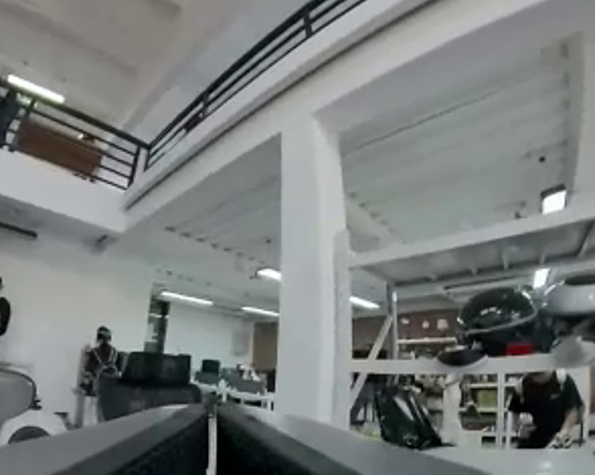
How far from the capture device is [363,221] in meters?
3.14

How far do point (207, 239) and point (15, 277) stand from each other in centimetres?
256.0

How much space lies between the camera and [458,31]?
1.12 m

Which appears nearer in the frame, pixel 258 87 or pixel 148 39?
pixel 258 87

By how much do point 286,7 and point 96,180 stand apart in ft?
10.98

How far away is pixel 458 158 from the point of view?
226.2cm

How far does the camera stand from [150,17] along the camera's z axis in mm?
3892

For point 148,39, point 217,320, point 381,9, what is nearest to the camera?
point 381,9

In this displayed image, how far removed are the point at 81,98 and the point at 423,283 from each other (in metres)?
6.65

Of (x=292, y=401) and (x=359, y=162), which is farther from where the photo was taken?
(x=359, y=162)

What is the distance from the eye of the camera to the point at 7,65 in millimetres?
3740

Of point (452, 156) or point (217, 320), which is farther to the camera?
point (217, 320)

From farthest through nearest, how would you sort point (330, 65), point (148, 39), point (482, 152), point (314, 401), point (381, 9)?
point (148, 39)
point (482, 152)
point (330, 65)
point (381, 9)
point (314, 401)

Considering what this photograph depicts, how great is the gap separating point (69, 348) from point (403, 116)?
14.344 feet

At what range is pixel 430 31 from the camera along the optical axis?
3.956 feet

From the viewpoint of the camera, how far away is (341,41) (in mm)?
1418

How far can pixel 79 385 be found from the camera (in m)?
3.02

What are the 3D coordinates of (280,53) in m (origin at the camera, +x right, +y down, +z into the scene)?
(-0.081, -1.502, 2.340)

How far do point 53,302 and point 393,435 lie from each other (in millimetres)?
4006

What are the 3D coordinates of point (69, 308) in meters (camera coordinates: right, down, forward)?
(-2.957, 0.935, 3.238)

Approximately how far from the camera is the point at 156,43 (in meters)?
4.34

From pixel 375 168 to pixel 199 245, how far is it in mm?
2413

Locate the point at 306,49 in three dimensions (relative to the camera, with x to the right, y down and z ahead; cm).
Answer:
(8.7, -100.0, 153.9)
